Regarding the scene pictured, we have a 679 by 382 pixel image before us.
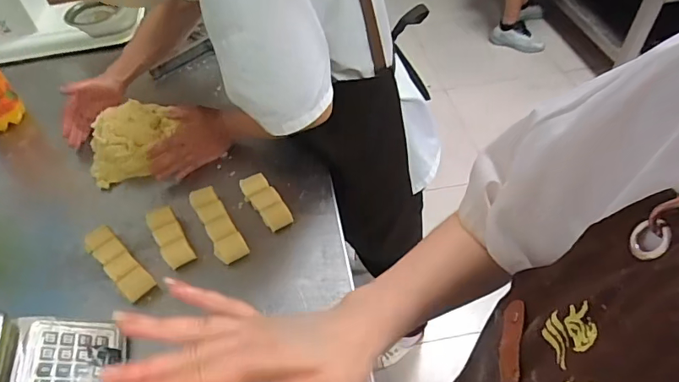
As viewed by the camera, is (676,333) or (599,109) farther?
(599,109)

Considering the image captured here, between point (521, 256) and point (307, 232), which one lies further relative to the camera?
point (307, 232)

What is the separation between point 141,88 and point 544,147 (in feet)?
2.71

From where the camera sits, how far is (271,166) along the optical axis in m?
0.83

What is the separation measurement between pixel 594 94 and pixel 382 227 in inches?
26.79

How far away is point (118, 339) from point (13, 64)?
0.81 meters

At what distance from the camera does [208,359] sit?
0.979ft

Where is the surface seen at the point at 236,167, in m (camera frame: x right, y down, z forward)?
(-0.188, -0.042, 0.853)

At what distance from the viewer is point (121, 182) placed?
2.785 ft

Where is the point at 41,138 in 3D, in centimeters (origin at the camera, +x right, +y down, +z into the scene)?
(-63.5, -11.3, 100.4)

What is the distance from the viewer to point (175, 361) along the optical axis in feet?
0.98

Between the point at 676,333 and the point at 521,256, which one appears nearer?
the point at 676,333

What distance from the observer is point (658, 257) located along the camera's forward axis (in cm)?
23.0

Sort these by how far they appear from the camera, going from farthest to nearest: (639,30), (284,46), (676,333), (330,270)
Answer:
1. (639,30)
2. (330,270)
3. (284,46)
4. (676,333)

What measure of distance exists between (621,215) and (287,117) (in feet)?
1.42

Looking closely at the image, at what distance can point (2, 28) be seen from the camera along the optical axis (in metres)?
1.09

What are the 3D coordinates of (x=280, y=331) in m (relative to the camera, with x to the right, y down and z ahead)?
(-0.039, 0.095, 0.316)

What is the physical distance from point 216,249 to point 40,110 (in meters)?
0.78

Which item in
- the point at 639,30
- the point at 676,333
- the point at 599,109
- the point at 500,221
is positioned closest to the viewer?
the point at 676,333

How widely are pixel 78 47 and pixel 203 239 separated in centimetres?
69.3

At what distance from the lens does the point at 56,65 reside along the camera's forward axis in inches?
44.19

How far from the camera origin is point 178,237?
0.73 meters

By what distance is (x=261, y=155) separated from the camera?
89.0 cm
